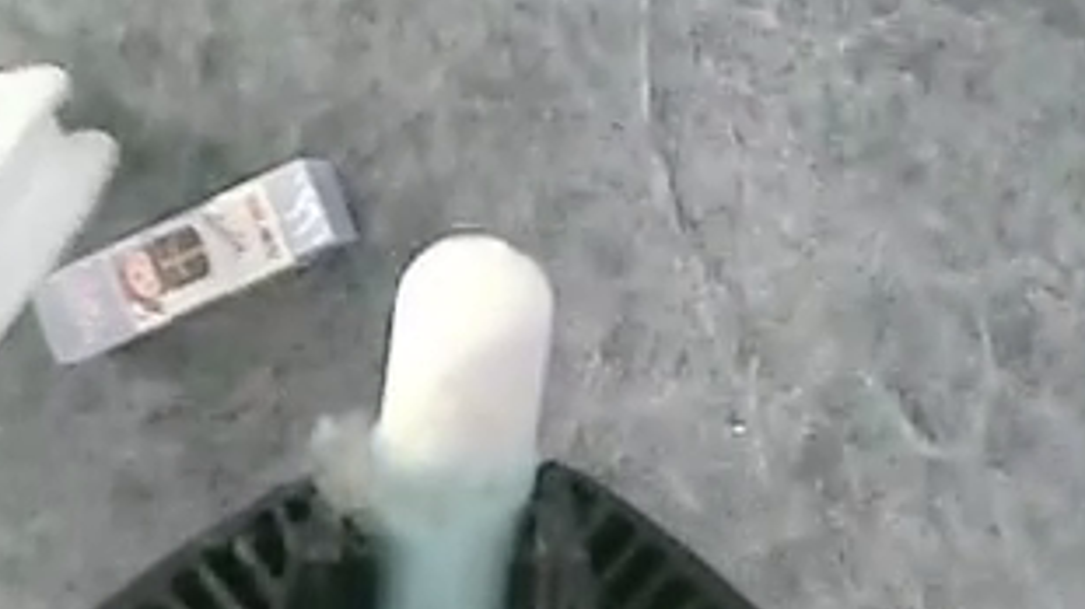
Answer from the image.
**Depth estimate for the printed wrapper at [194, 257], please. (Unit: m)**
0.293

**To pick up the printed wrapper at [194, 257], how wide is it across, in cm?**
1.8

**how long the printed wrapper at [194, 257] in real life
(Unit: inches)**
2.6

